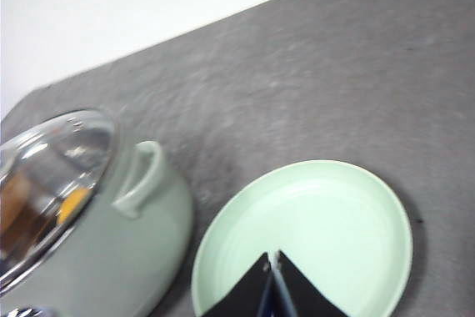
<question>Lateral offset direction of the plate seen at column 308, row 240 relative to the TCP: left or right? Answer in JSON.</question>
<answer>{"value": "right"}</answer>
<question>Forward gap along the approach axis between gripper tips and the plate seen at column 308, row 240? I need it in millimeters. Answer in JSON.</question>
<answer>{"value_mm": 195}</answer>
